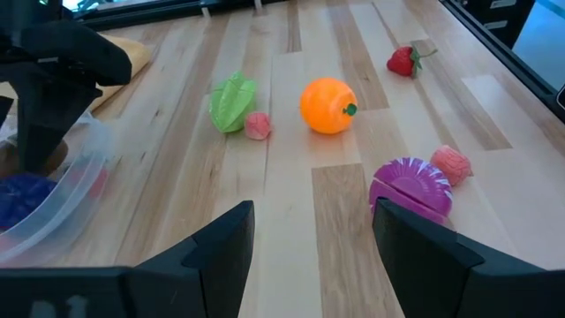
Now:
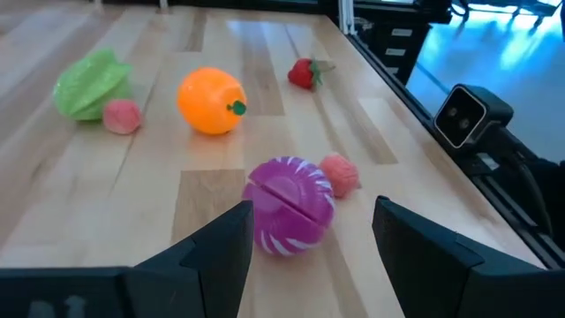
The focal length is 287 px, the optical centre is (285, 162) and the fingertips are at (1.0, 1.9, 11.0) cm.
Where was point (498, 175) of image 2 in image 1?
out of view
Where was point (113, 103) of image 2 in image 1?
[251, 117]
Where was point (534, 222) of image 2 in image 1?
out of view
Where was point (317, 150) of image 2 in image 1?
[426, 141]
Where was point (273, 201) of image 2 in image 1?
[401, 198]
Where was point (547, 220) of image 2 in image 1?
out of view
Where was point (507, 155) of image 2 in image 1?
out of view
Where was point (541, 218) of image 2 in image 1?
out of view
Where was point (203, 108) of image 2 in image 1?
[324, 115]
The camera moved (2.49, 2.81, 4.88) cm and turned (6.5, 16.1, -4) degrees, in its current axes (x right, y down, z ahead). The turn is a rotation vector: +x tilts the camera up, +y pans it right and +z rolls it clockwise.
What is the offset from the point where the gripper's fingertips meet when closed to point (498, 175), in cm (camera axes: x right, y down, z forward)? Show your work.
Match in image 1: out of view, so can't triangulate
Estimated depth ~ 23.0 cm
Right of the camera ~ 17.3 cm
Down from the camera ~ 1.1 cm
From the fingertips = (right, down, depth) - fingertips = (17.3, 1.1, 23.0) - (1.0, 1.9, 11.0) = (16.3, -0.8, 12.0) cm
If I closed now, would that point be between the fingertips? no
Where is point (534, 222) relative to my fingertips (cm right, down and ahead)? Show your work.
Match in image 1: out of view, so can't triangulate
Estimated depth ~ 20.7 cm
Right of the camera ~ 18.2 cm
Down from the camera ~ 4.4 cm
From the fingertips = (right, down, depth) - fingertips = (18.2, 4.4, 20.7) - (1.0, 1.9, 11.0) = (17.2, 2.5, 9.7) cm
If I closed now, would that point be between the fingertips? no
